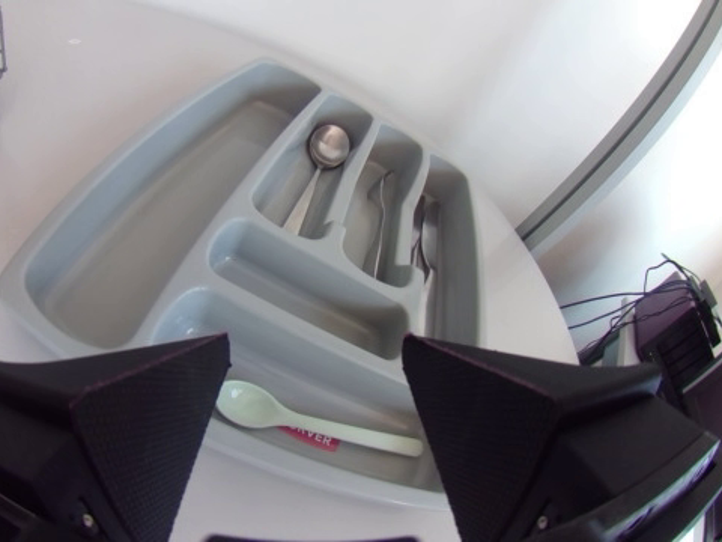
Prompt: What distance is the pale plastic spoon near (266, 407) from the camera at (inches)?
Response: 6.7 in from the camera.

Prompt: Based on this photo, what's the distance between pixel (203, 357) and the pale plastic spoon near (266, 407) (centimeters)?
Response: About 9.9 cm, straight-line.

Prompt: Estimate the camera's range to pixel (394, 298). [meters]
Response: The depth is 0.215 m.

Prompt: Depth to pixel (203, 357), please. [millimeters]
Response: 85 mm, roughly.

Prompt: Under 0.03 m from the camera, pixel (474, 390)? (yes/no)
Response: no

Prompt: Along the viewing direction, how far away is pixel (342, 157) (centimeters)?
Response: Looks like 34.4 cm.

